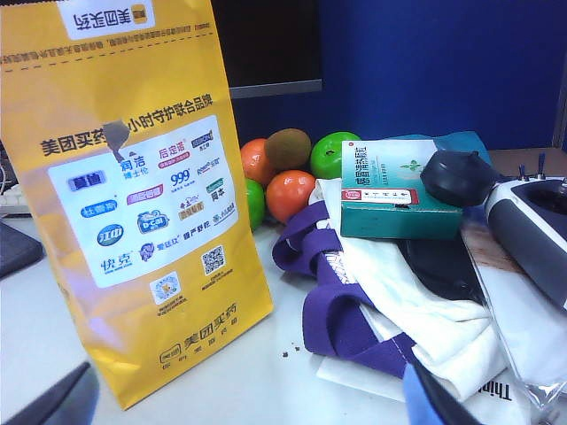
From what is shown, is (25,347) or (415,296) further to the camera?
(25,347)

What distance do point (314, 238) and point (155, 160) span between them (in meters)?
0.19

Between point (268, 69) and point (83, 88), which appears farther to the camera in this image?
point (268, 69)

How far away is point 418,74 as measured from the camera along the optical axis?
25.33 inches

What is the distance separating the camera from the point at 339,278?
0.35 meters

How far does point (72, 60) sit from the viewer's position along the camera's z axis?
20.7 centimetres

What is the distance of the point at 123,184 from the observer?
0.24 m

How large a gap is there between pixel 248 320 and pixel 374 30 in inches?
19.23

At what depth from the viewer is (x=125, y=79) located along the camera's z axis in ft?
0.75

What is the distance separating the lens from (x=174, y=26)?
0.812ft

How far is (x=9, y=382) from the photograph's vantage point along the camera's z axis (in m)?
0.35

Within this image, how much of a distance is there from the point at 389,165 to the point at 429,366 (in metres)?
0.22

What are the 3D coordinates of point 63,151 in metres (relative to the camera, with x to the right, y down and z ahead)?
(-0.122, -0.032, 0.219)

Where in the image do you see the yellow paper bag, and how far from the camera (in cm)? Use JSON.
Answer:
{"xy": [134, 196], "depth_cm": 25.0}

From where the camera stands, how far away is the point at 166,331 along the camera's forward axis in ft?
0.98

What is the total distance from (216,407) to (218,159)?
186 mm

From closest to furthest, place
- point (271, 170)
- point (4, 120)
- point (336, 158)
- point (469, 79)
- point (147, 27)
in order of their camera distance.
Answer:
point (4, 120), point (147, 27), point (336, 158), point (271, 170), point (469, 79)

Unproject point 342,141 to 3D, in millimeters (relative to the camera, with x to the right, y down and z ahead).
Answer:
(72, -94, 539)
